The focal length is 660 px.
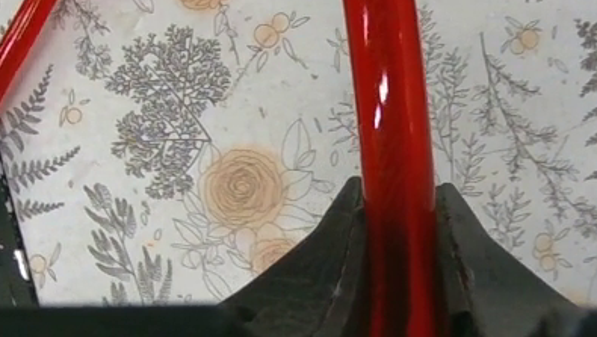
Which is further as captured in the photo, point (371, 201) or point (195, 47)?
point (195, 47)

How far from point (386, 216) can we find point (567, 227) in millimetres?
238

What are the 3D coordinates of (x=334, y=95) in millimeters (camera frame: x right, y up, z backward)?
(19, 37, -331)

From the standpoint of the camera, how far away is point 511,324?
70mm

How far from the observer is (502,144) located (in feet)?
1.060

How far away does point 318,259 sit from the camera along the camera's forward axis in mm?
99

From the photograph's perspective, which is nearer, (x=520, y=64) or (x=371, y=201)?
(x=371, y=201)

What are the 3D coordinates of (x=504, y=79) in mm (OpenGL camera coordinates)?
(106, 46, -323)

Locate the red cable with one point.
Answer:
[384, 34]

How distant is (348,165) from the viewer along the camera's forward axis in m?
0.330

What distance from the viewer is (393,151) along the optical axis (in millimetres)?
114

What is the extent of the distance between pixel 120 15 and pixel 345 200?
248 mm

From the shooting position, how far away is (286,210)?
1.091 feet

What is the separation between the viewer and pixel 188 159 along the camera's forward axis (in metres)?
0.337

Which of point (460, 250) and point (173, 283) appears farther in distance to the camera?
point (173, 283)

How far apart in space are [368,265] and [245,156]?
0.234 m

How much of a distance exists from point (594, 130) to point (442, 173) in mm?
83

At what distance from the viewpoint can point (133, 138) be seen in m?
0.339
